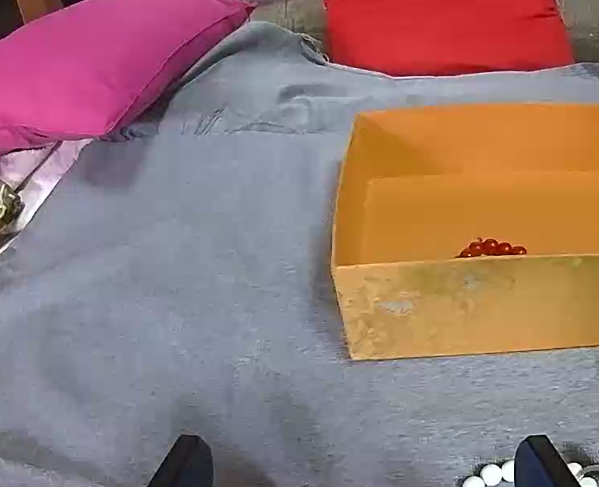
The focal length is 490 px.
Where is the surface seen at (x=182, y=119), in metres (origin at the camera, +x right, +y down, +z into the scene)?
(-0.136, -0.144, 0.546)

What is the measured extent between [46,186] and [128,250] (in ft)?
0.83

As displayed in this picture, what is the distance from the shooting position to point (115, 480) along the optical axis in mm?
222

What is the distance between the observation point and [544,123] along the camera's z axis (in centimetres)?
34.6

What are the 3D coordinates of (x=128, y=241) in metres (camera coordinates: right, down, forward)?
(-0.150, -0.004, 0.413)

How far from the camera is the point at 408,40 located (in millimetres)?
706

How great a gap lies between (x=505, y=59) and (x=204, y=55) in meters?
0.44

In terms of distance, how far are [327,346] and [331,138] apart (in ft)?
0.91

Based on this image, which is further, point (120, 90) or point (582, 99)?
point (582, 99)

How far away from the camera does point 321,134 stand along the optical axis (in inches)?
19.95

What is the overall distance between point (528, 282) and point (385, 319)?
69mm

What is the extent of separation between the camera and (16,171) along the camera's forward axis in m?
0.57

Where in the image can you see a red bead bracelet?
(490, 246)

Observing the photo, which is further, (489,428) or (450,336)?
(450,336)

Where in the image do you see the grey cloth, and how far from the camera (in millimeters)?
(167, 325), 314 millimeters

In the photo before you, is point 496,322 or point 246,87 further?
point 246,87

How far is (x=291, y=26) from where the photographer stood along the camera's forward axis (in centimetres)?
94.1

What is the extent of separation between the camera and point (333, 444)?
218 millimetres

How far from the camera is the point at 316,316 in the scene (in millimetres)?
292
